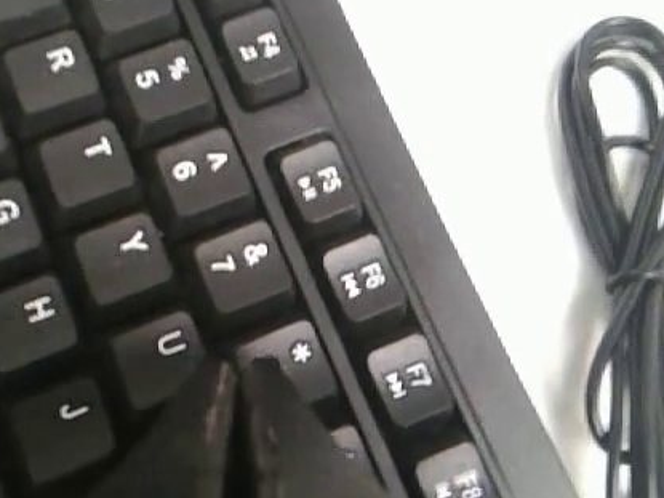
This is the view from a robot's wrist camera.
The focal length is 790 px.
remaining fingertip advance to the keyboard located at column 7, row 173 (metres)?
0.04 m or so.
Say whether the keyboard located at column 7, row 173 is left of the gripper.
yes
